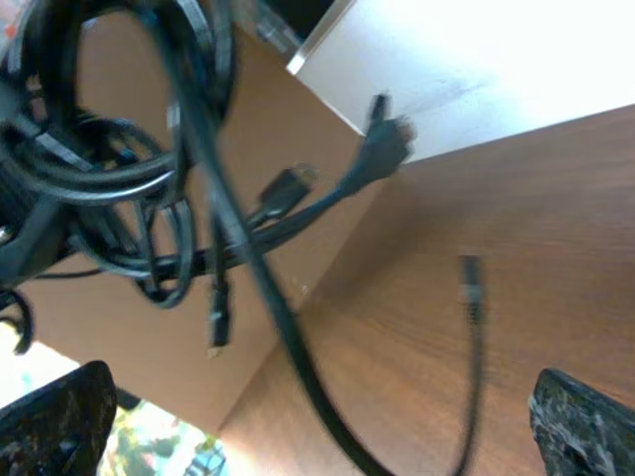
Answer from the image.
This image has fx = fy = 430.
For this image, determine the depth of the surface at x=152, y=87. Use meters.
About 0.951 m.

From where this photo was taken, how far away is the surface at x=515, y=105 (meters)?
About 0.701 m.

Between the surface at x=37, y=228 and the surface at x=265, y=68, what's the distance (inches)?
About 37.6 in.

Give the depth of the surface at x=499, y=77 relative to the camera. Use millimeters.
About 672 mm.

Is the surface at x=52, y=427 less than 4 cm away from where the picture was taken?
No.

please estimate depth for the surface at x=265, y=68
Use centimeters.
About 105.8 cm.

